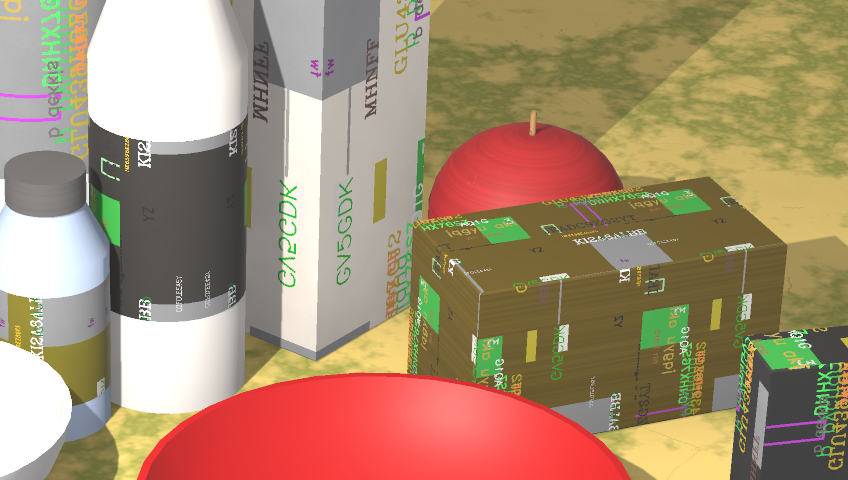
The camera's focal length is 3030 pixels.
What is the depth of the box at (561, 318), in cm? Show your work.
Physical size ≈ 14.7 cm
Opposite edges: (408, 342), (783, 284)
Apparent size = sqrt((783 - 408)^2 + (342 - 284)^2) = 379 px
Depth = focal length * physical size / apparent size = 3030 * 14.7 / 379 = 117.5 cm
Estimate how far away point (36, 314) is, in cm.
111.6
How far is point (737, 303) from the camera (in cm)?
116.2
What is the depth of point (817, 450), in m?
1.069
